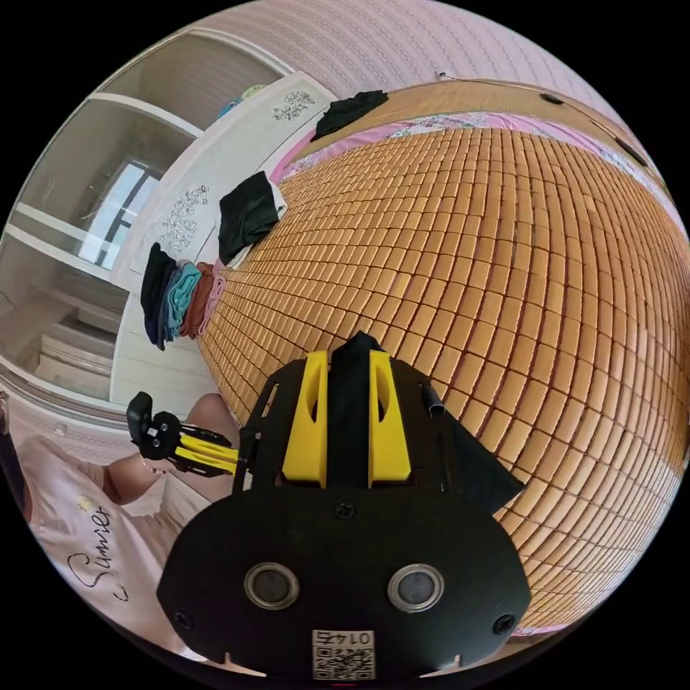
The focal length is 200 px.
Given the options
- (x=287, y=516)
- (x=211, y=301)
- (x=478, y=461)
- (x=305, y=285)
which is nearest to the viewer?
(x=287, y=516)

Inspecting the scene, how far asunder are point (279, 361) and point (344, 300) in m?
0.145

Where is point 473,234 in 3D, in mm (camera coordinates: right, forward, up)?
(157, 195, 147)

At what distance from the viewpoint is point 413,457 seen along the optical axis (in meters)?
0.062

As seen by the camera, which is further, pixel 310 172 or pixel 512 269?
pixel 310 172

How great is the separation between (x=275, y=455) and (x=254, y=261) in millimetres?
584

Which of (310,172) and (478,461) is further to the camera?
(310,172)

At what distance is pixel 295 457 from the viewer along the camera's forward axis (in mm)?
62

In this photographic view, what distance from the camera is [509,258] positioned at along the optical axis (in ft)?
0.541

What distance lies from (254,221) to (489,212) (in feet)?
1.772

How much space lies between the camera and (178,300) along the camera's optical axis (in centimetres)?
50.6

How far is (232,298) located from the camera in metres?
0.519

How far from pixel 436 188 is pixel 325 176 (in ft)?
1.260

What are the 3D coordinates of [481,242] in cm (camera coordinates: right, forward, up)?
(16.2, 18.7, 13.3)

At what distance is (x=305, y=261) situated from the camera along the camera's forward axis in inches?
14.12

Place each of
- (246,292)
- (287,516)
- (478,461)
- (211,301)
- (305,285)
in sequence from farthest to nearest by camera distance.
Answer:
(211,301) > (246,292) > (305,285) > (478,461) > (287,516)

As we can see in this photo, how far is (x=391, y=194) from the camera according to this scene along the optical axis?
0.932 feet

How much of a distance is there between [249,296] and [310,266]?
0.198m

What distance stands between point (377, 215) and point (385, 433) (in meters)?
0.340

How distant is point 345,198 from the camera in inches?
13.80

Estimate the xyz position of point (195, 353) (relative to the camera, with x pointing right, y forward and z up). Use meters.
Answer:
(-0.958, 1.072, 0.004)

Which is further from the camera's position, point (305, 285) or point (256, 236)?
point (256, 236)

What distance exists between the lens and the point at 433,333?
19.9 cm
